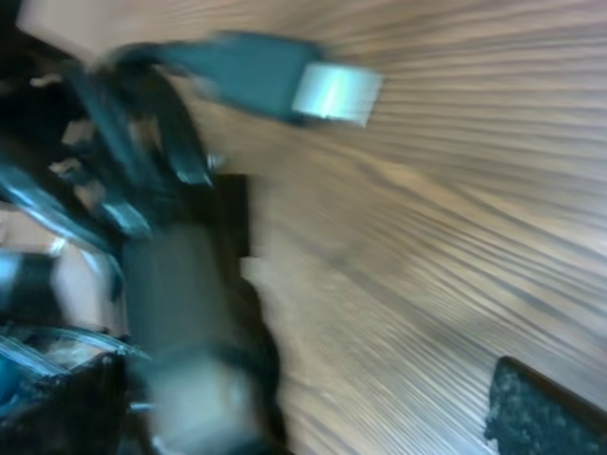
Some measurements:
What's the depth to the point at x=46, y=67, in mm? About 156 mm from the camera.
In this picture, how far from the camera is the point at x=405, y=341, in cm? Close to 23.7 cm.
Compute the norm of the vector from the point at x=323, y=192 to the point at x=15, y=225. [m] About 0.742 m.
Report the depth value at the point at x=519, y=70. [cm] I'd say 20.5 cm.
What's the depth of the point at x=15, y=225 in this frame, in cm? About 78.6 cm from the camera.
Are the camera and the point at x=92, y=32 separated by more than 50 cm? yes
